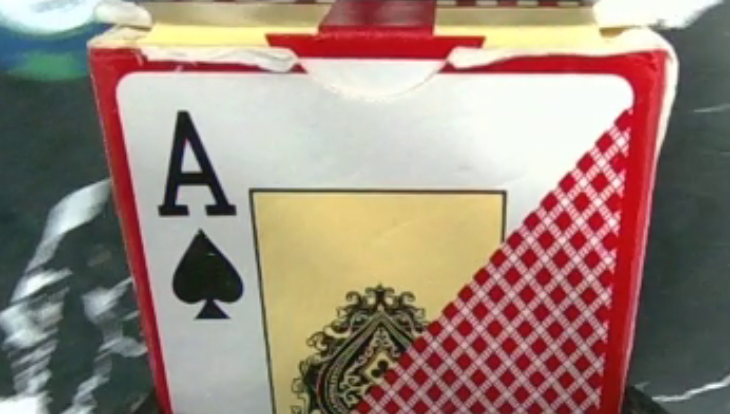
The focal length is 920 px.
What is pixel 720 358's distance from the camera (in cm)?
14.4

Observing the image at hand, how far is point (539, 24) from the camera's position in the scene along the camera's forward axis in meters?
0.104

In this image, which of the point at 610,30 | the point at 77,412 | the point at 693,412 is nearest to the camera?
the point at 610,30

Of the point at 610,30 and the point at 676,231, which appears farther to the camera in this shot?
the point at 676,231

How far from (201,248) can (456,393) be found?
0.038 meters

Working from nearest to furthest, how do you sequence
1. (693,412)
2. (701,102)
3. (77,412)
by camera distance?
1. (701,102)
2. (693,412)
3. (77,412)

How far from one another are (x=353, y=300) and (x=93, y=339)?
0.067 meters

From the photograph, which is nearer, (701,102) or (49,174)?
(701,102)

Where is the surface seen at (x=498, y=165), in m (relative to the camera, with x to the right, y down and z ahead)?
(0.016, -0.005, 0.106)

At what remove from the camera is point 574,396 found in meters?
0.118

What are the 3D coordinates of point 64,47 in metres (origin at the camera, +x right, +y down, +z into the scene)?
(-0.043, -0.023, 0.139)

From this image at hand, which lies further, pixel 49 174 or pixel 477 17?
pixel 49 174

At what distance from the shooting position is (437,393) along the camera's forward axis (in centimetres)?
12.1

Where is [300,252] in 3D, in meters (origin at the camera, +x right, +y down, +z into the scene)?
(-0.008, 0.006, 0.114)

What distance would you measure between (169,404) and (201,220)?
2.9cm

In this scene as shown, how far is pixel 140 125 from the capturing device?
108 mm

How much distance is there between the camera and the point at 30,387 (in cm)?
17.1

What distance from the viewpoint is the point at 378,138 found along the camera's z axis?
106 mm

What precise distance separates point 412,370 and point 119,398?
0.072 meters

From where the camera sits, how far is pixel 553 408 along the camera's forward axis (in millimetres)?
120

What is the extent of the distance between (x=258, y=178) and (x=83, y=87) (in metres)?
0.047

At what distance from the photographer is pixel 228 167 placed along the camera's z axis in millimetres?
109
